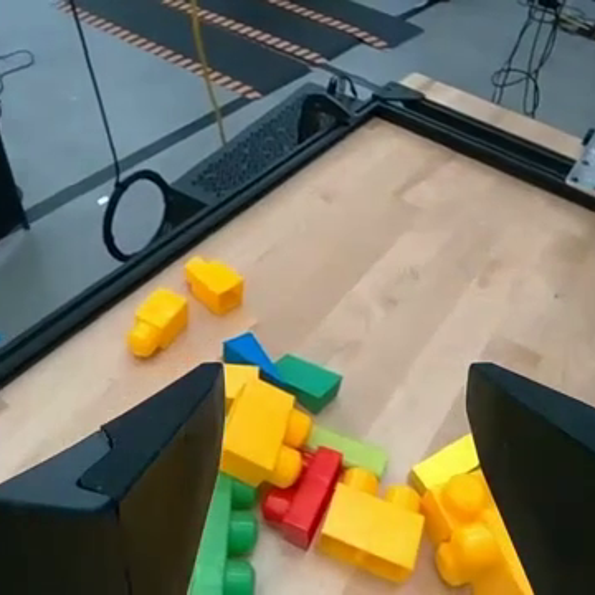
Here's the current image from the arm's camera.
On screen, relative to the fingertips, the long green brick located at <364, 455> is lower.
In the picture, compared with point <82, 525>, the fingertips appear higher.
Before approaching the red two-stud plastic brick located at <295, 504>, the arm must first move 0.5 inches to the left and 7.7 inches down.
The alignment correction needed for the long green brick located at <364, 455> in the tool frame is 1.6 inches to the right and 7.6 inches down.
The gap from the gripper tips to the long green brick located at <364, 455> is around 12.5 inches.
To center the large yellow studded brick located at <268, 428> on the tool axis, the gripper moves 1.2 inches to the left and 5.9 inches down.
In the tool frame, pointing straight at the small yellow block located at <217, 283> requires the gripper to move down.
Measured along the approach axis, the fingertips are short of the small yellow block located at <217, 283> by 14.6 inches.
